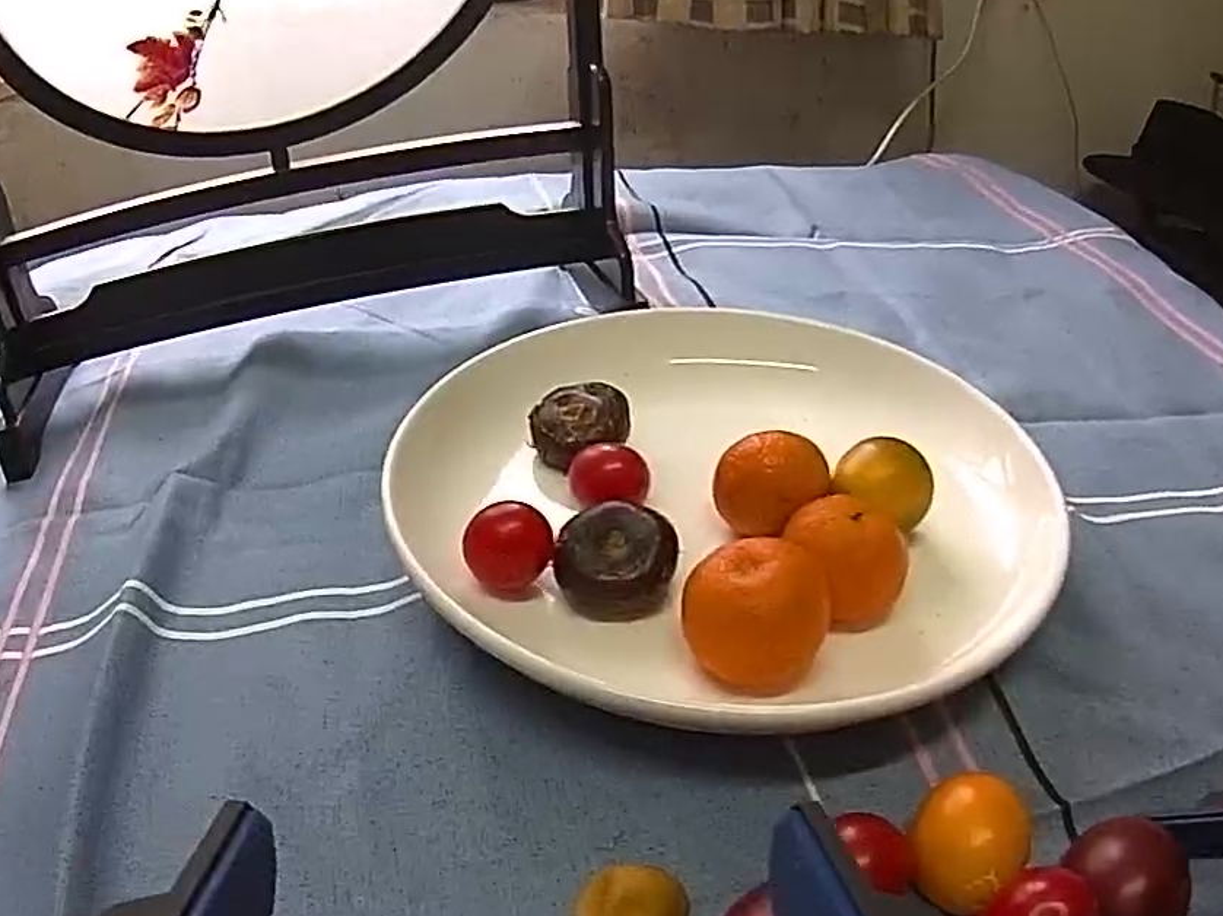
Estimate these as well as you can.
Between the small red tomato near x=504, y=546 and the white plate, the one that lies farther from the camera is the white plate.
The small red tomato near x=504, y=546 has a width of 3.0 centimeters.
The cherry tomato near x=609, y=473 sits 33.2 centimeters from the camera.
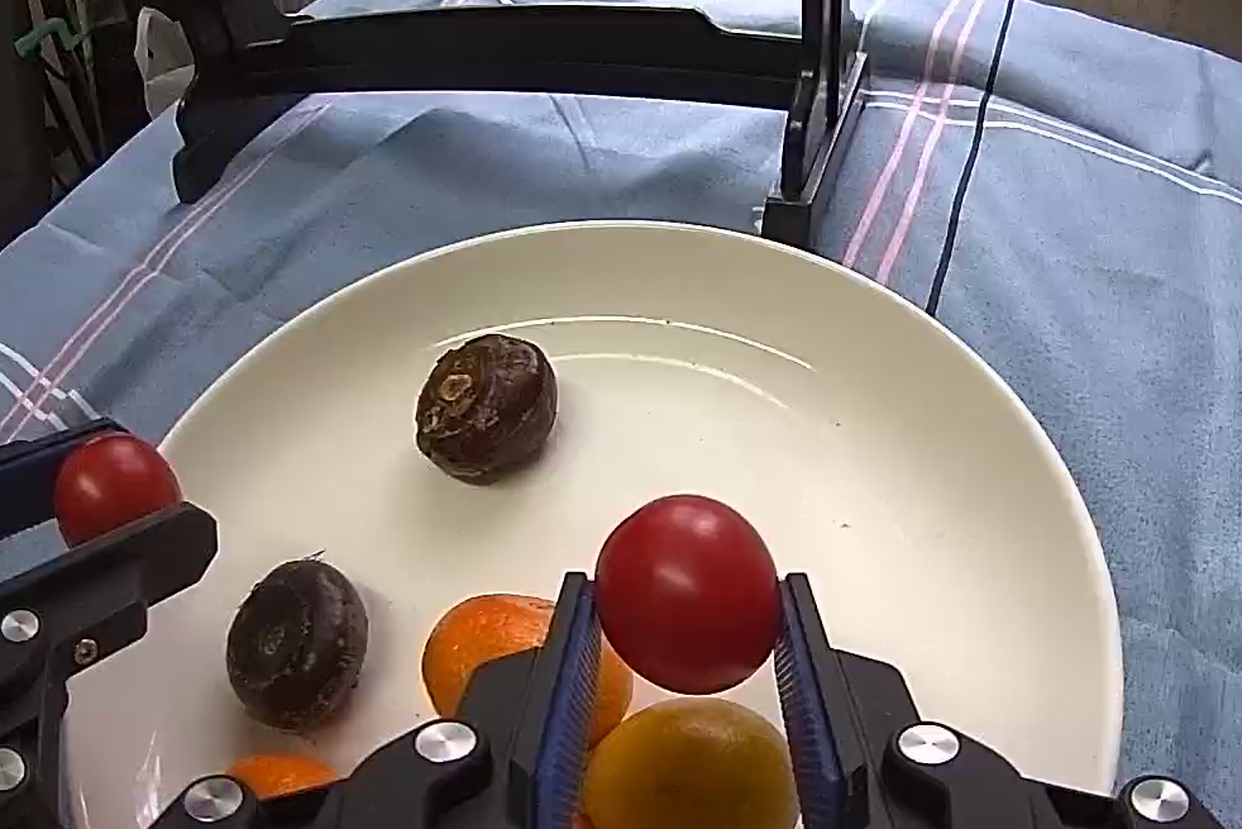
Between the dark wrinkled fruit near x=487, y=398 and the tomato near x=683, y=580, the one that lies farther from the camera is the dark wrinkled fruit.
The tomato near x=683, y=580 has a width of 2.7 centimeters.
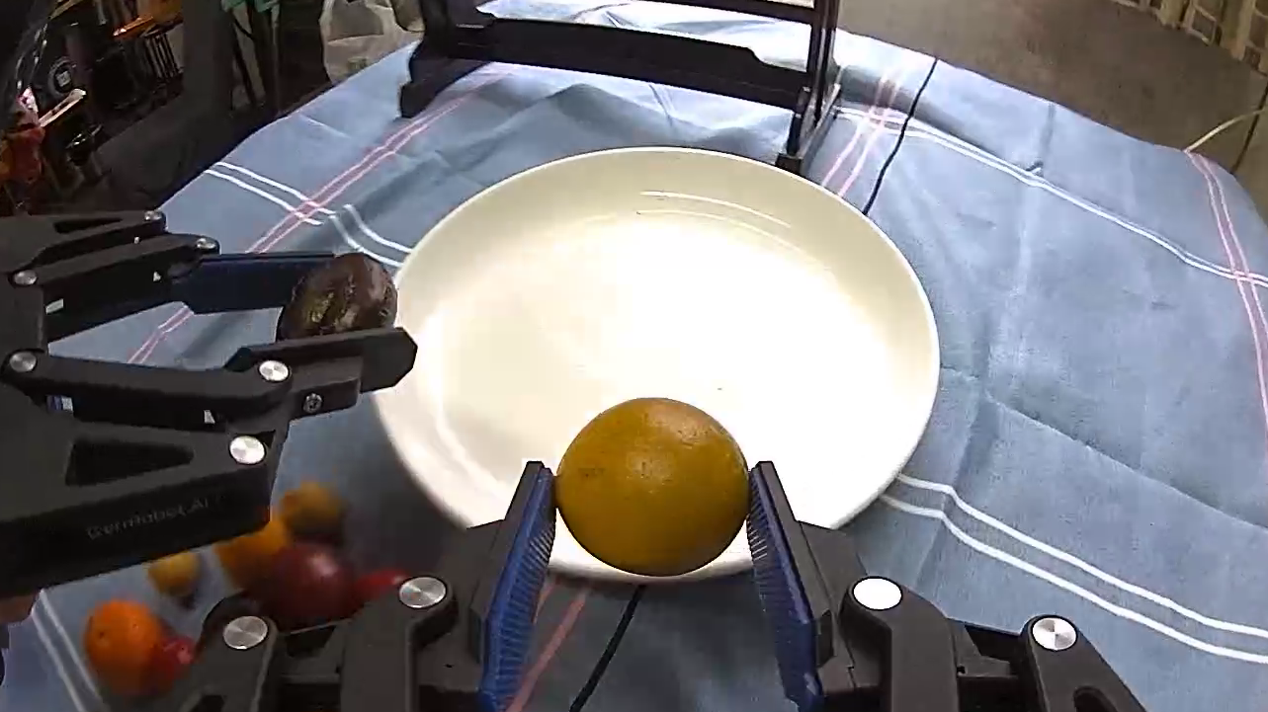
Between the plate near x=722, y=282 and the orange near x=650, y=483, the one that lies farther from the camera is the plate.
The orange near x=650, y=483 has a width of 3.8 centimeters.
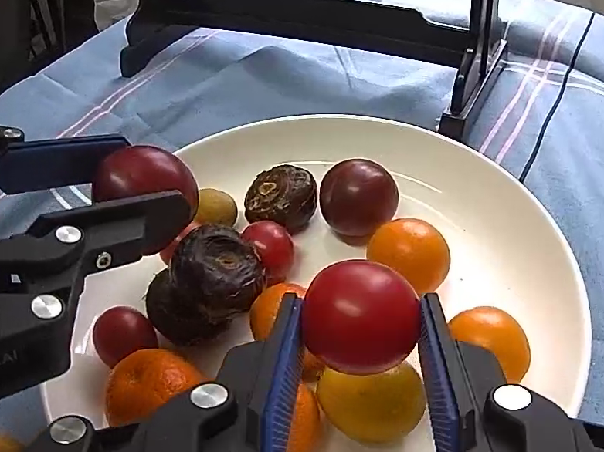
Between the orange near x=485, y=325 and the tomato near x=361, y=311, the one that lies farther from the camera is the orange.
